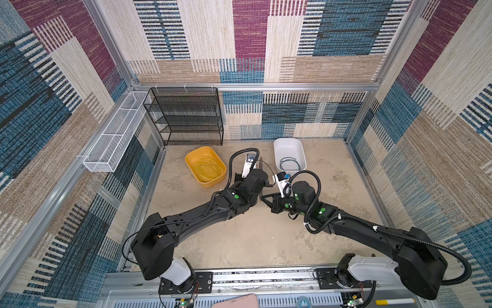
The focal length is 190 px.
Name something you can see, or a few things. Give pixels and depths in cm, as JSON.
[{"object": "black wire mesh shelf", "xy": [182, 116], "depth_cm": 112.6}, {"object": "white wire mesh basket", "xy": [107, 154], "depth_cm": 71.7}, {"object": "pink object at bottom", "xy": [248, 300], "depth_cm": 68.8}]
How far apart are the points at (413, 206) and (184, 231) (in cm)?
89.0
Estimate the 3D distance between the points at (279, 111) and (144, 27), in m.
0.74
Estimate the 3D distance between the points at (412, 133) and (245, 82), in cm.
76.3
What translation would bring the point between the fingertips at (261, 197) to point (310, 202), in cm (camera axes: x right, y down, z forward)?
14.0, -1.9, -17.6
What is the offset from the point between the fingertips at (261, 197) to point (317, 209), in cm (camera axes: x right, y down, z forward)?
17.1, 0.7, -15.7
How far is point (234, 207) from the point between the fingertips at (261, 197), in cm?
25.1
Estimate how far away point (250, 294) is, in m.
0.73
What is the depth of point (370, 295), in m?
0.71
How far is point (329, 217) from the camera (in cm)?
58.2
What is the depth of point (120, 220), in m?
0.85
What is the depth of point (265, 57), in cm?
89.0
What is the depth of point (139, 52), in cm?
85.0
